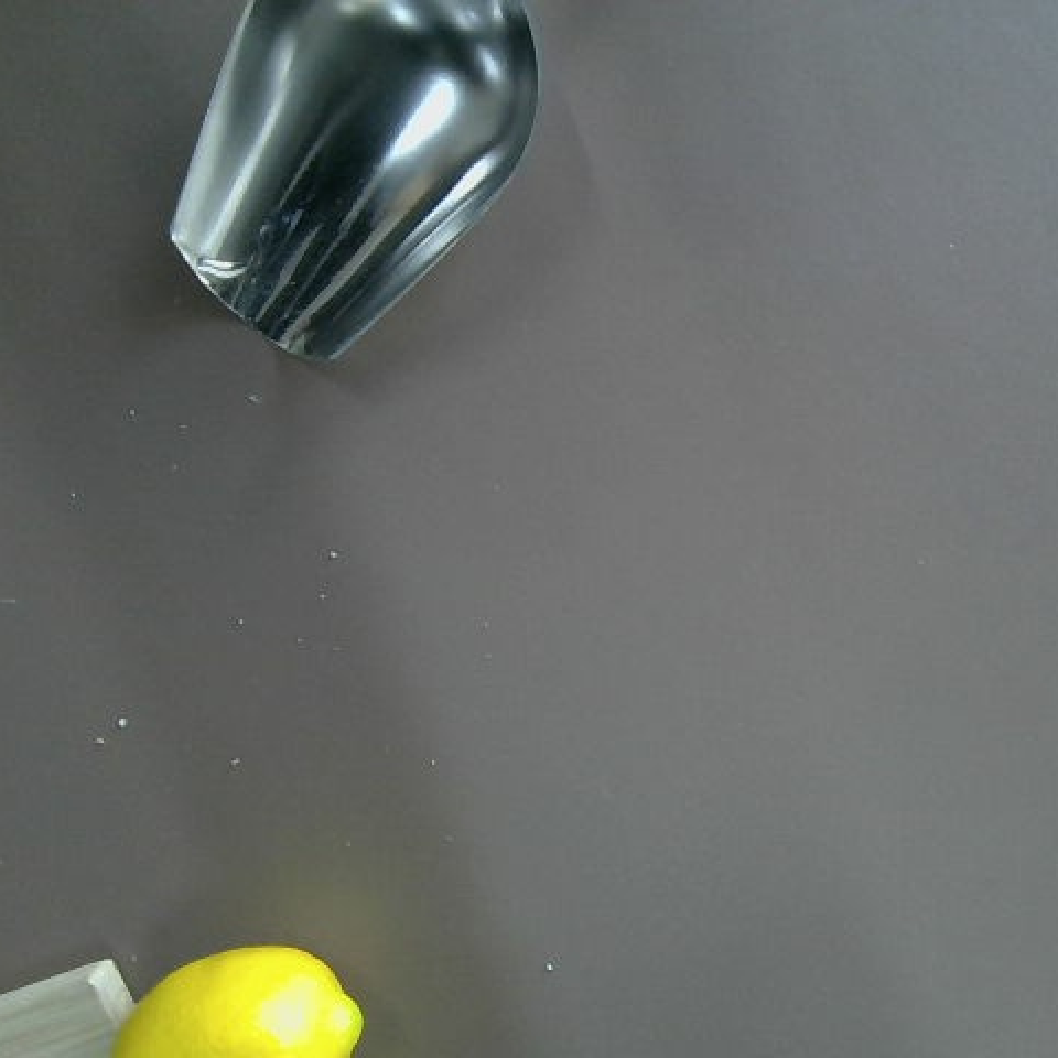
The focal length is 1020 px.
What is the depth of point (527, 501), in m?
0.377
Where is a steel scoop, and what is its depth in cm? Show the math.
Position in the image: (369, 122)
Edge pixels: (210, 110), (487, 205)
Size in pixels = √((487 − 210)² + (205 − 110)²) = 293 px
Actual size ≈ 9.4 cm
Distance from the camera = focal length × actual size / size in pixels = 1020 × 9.4 / 293 = 32.7 cm
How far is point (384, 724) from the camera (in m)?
0.386
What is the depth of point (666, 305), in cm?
37.0
